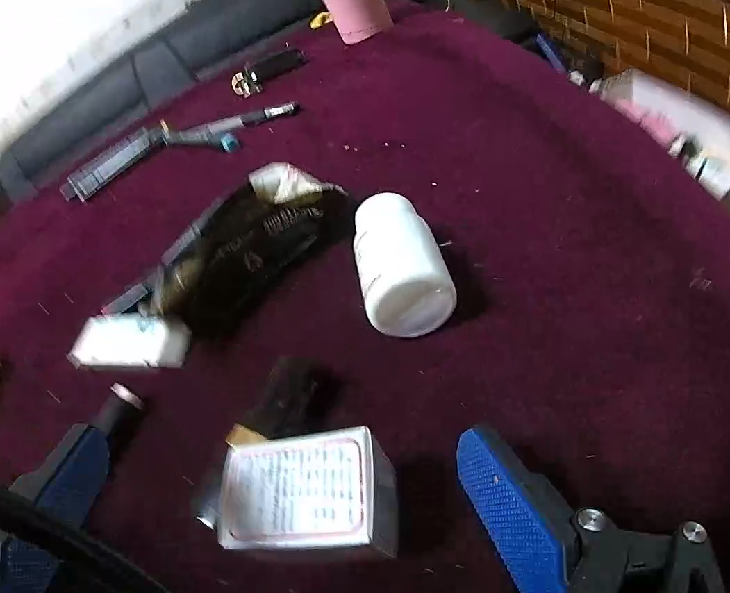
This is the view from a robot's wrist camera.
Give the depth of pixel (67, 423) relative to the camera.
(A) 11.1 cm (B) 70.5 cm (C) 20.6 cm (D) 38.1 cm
C
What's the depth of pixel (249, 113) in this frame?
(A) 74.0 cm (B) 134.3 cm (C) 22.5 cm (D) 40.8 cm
D
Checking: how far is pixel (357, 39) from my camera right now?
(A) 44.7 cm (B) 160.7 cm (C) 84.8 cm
A
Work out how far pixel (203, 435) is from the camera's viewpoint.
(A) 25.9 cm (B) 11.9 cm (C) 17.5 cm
C
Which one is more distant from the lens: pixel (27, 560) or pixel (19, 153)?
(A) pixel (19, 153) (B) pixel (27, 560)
A
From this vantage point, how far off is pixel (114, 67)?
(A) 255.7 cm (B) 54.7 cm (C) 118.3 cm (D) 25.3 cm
C
